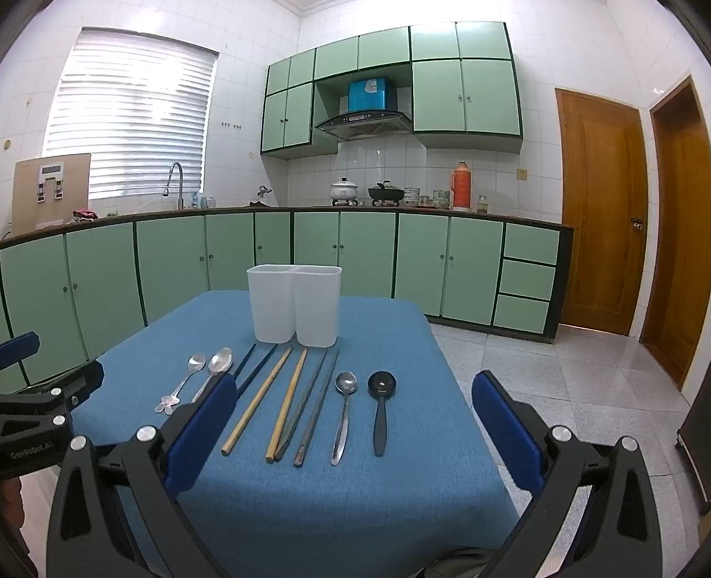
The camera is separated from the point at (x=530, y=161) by 179 cm.
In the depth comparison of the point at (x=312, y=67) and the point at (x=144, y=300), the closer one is the point at (x=144, y=300).
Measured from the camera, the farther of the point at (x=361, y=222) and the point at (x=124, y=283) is the point at (x=361, y=222).
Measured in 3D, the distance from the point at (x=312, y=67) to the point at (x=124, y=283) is 233 cm.
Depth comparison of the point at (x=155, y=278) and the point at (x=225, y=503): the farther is the point at (x=155, y=278).
